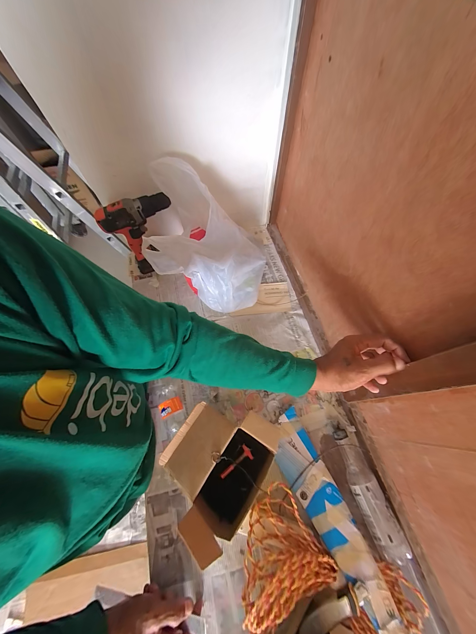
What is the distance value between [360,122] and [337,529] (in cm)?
69.1

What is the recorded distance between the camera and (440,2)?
0.20 m

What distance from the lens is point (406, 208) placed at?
28.5 cm

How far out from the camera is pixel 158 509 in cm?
45.2

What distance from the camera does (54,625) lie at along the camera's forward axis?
0.991 ft

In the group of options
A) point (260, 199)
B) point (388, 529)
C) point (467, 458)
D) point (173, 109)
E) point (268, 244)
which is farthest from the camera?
point (268, 244)

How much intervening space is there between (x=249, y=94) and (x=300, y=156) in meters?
0.16

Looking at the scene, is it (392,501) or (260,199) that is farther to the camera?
(260,199)

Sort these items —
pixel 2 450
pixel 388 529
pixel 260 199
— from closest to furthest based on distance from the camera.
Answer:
pixel 2 450, pixel 388 529, pixel 260 199

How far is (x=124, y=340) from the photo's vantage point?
229 millimetres

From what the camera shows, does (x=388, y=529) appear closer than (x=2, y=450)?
No

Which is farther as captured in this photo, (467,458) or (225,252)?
(225,252)

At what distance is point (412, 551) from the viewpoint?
0.39m

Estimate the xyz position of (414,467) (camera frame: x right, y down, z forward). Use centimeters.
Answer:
(30.5, 26.2, 37.2)

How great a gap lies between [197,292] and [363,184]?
1.560 ft

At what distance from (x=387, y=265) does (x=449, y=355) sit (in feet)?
0.49

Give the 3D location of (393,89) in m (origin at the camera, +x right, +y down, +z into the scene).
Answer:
(0.191, -0.278, 0.263)

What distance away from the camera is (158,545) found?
427 mm

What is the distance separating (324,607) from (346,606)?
1.49 inches

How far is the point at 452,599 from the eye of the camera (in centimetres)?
35.3

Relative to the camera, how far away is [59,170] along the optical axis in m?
1.57

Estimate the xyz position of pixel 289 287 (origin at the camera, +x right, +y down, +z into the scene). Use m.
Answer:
(0.162, -0.092, 0.678)

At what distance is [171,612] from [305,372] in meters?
0.44
